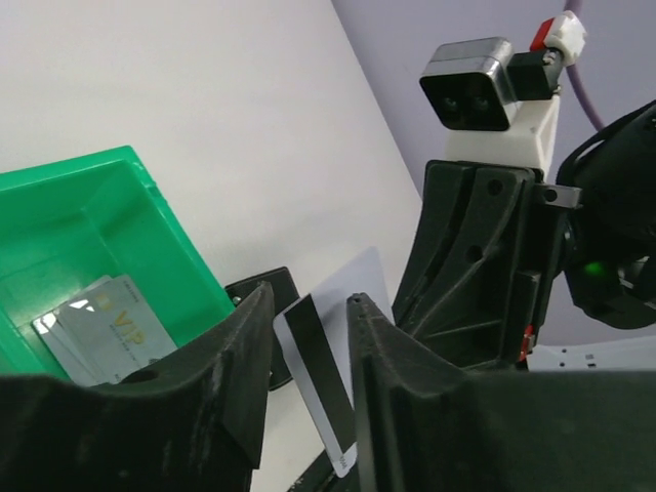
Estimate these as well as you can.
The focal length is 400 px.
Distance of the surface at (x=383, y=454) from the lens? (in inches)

I'd estimate 2.8 in.

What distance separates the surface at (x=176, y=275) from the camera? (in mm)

Approximately 280 mm.

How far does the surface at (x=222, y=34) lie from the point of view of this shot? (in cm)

I'd say 50.3 cm.

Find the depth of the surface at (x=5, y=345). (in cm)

Close to 18.4 cm.

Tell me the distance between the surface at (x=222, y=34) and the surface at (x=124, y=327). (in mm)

roughly 392 mm

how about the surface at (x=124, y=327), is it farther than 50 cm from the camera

no

